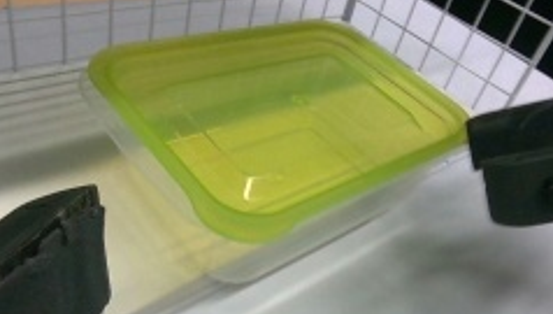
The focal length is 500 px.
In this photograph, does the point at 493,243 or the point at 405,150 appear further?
the point at 493,243

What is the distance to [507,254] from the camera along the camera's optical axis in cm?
27.0

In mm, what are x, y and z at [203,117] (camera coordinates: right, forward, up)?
(-31, 222, 17)

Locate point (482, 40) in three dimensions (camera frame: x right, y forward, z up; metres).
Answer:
(0.218, 0.531, 0.123)

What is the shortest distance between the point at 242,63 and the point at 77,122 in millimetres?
85

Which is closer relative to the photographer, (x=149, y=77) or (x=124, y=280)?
(x=124, y=280)

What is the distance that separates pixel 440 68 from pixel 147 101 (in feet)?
1.030

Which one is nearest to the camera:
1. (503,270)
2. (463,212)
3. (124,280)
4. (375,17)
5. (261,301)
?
(124,280)

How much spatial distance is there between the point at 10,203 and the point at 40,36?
0.153m

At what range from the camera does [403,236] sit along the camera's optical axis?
261 mm

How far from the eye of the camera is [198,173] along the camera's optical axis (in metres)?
0.165

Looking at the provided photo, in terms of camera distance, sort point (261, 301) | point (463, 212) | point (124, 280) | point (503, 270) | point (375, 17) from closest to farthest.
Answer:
point (124, 280)
point (261, 301)
point (503, 270)
point (463, 212)
point (375, 17)

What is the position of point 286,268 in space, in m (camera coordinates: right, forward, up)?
(0.005, 0.226, -0.051)

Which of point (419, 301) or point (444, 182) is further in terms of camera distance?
point (444, 182)

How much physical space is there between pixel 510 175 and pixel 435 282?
100 mm

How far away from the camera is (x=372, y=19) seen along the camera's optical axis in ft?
1.593

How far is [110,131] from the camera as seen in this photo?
18.6cm

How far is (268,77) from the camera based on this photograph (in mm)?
241

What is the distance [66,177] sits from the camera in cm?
21.8

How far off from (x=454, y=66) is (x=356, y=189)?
0.310 m

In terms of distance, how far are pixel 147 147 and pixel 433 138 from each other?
12.6 cm

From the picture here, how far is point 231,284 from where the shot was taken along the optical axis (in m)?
0.212

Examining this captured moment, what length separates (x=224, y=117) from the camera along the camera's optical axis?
0.234 metres
